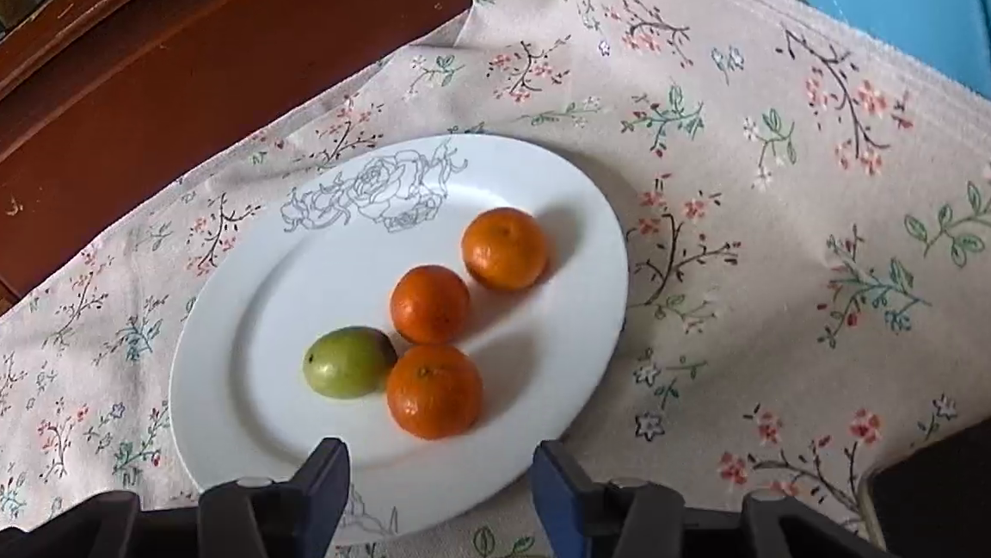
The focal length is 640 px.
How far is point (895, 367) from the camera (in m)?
0.169
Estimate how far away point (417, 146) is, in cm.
31.7
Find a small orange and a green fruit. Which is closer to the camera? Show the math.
Small orange: at (433, 383), depth: about 20.4 cm
Green fruit: at (347, 363), depth: about 23.0 cm
Depths: 20.4 < 23.0
Closer to the camera: small orange
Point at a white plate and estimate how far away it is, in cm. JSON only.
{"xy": [323, 258], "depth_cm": 30.3}
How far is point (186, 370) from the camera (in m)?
0.276
